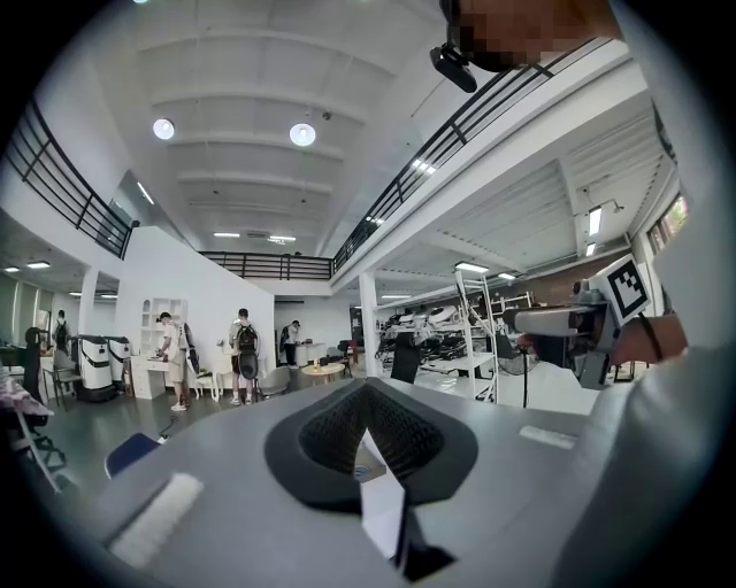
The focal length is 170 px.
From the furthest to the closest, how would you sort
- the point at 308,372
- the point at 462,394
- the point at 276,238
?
the point at 276,238
the point at 308,372
the point at 462,394

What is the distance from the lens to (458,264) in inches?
129.67

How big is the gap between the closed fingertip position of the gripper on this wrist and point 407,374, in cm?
176.6

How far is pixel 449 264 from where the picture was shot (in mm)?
4367

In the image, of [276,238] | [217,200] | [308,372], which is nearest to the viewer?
[308,372]

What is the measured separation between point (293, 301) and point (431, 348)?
16.374ft

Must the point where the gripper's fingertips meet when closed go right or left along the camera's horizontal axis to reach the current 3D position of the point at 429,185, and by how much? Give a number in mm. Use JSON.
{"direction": "right", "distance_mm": 702}

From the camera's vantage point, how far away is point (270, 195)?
519.8 cm

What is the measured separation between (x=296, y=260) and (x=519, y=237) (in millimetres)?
6026

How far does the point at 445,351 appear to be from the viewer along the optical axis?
196.0cm

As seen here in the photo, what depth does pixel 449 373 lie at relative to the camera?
105.80 inches

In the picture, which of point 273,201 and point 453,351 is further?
point 273,201

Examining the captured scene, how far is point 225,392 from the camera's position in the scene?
8.716 feet

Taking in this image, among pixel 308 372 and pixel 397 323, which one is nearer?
pixel 308 372

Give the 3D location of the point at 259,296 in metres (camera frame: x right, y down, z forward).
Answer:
(-2.264, 0.085, 3.283)

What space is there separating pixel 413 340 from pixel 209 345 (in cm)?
362.9

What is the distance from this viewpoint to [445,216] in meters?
1.806

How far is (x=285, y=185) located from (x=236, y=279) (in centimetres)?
379.6

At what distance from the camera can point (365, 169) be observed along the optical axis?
4.245 m

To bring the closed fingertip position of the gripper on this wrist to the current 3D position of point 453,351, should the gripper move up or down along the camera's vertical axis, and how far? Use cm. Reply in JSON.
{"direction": "down", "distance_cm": 66.0}

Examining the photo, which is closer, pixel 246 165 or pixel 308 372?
pixel 308 372

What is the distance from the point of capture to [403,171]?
2558mm

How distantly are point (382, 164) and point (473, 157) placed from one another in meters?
4.414

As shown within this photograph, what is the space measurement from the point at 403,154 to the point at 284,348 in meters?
7.255

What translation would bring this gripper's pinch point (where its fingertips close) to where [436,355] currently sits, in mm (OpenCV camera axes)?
(859, 741, 1932)

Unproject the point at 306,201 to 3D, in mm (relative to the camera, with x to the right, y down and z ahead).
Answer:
(-2296, -3431, 5868)

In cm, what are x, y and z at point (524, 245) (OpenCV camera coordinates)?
(371.2, -113.1, 320.1)
